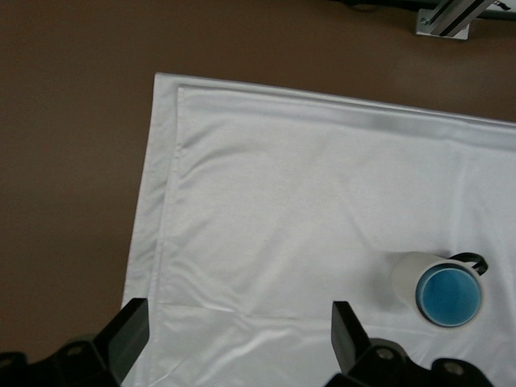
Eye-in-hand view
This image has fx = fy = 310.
how far do I still have to push forward to be even with the cloth located at 306,202
[millimeters]
334 mm
How far are the gripper fingertips from the mug located at 410,278 (millimeters)?
349 mm
Where's the blue cup located at 449,297 relative to the claw, left or right?
Right
How far ahead along the tool axis is the blue cup located at 449,297 from the TCP (millimeters)?
241 mm
In the wrist cam view, is the cloth located at 306,202 up or down from where the gripper points, and by how much (millimeters)?
Up 24 mm
How far laterally do the gripper fingers have to travel to be aligned with the cloth located at 306,202 (millimeters)?
Right 83 mm
